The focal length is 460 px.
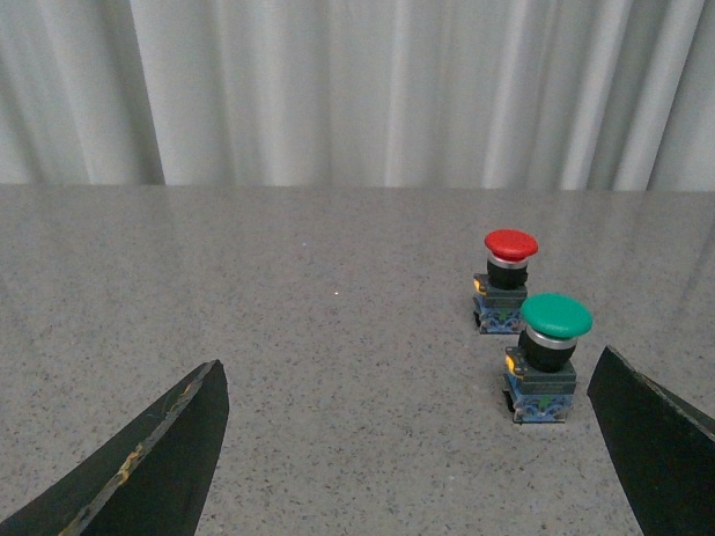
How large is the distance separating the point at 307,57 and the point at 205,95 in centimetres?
15.2

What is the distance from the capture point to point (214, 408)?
0.094 m

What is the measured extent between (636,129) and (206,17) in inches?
23.57

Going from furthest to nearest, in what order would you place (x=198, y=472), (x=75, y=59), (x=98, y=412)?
(x=75, y=59)
(x=98, y=412)
(x=198, y=472)

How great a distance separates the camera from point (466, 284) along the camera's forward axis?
43.6 centimetres

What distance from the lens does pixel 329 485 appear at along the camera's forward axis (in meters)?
0.248

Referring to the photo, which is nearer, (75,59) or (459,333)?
(459,333)

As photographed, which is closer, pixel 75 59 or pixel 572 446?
pixel 572 446

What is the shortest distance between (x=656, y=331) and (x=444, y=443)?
0.221 meters

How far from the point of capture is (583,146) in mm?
642

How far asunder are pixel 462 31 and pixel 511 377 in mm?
482

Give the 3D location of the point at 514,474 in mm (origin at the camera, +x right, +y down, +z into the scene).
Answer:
(87, 115, 254)

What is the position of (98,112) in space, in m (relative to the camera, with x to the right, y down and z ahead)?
(-0.354, -0.212, 0.630)

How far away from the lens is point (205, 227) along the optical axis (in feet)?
1.827

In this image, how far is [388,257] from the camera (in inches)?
19.07

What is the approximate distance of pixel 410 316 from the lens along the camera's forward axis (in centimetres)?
38.9

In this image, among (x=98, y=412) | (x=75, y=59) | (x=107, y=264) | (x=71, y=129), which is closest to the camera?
(x=98, y=412)

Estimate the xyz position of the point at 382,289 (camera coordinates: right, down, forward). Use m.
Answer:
(0.023, 0.020, 0.427)

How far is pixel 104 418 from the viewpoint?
29.1 centimetres

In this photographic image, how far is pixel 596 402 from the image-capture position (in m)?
0.100

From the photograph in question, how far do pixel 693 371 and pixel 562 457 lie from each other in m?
0.146

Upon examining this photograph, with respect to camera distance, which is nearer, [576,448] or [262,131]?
[576,448]

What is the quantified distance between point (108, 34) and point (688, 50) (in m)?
0.753
